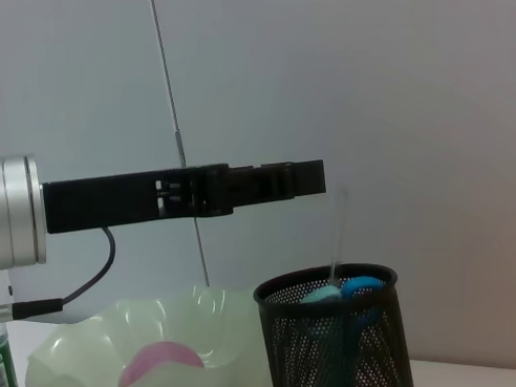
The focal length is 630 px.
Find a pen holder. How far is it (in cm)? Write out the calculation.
Location: (340, 367)
Edges: (269, 364), (405, 343)
Size in the image = √((405 - 269)² + (364 - 343)²) = 138 px
True size ≈ 7.6 cm
Depth = focal length · true size / size in the image = 630 · 7.6 / 138 = 34.7 cm
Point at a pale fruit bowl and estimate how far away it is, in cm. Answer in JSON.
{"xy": [77, 367], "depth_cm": 54.0}
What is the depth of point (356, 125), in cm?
48.8
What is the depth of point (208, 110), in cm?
58.8
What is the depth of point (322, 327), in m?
0.335
